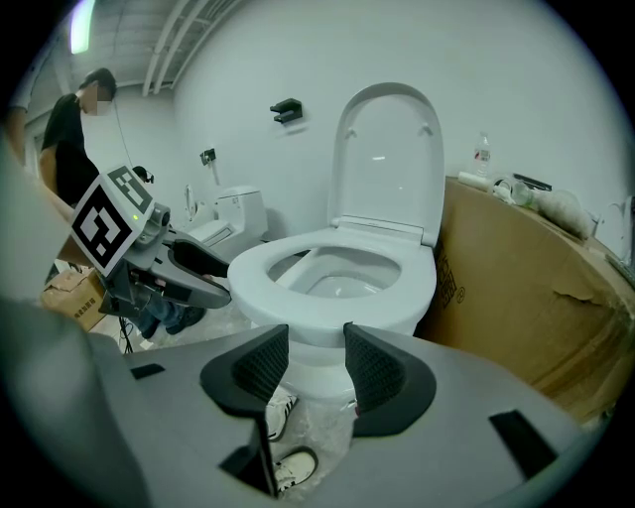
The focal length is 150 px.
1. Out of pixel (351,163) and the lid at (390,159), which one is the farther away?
Out of pixel (351,163) and the lid at (390,159), the one further from the camera is pixel (351,163).
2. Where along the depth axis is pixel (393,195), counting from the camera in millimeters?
Pixel (393,195) is at a depth of 454 mm.
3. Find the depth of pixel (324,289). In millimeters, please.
The camera is separated from pixel (324,289) by 521 mm.
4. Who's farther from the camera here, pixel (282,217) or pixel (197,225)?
Of pixel (282,217) and pixel (197,225), the more distant from the viewpoint is pixel (197,225).
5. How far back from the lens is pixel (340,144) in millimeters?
The range from the camera to pixel (340,144) is 474 mm.
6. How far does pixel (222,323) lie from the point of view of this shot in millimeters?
Measured from the camera, pixel (222,323) is 725 mm away.
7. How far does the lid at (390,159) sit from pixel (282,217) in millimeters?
A string stretched from pixel (282,217) to the lid at (390,159) would measure 913 mm.
